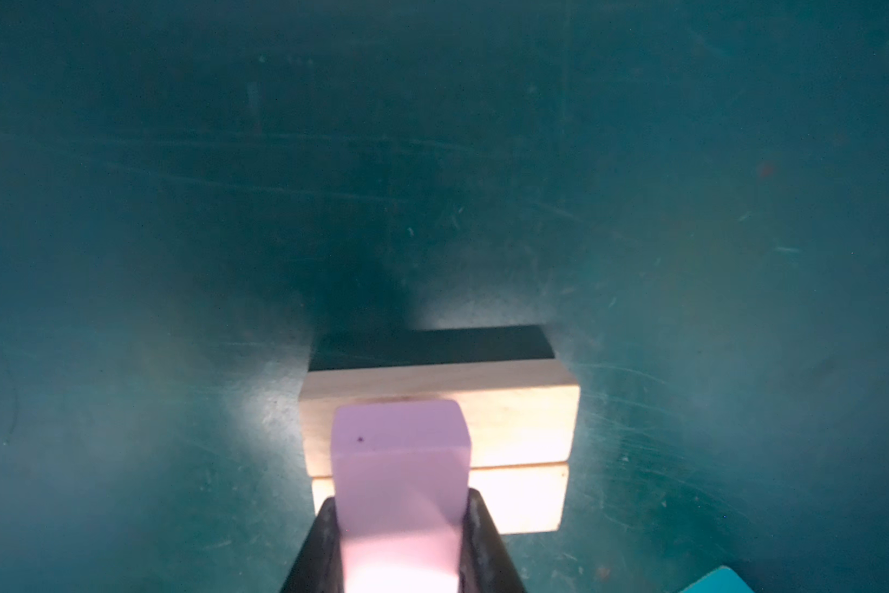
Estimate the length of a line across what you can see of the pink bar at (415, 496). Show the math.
True span ≈ 2.8 cm
Edge pixels: (335, 496), (467, 496)
Span in pixels = 467 − 335 = 132 px
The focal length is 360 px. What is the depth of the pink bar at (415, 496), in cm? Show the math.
Distance from the camera = focal length × true span ÷ span in pixels = 360 × 2.8 ÷ 132 = 7.6 cm
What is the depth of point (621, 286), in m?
0.104
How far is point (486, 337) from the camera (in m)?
0.108
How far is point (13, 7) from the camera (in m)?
0.078
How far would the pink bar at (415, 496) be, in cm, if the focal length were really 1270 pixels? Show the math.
Distance from the camera = focal length × true span ÷ span in pixels = 1270 × 2.8 ÷ 132 = 26.9 cm
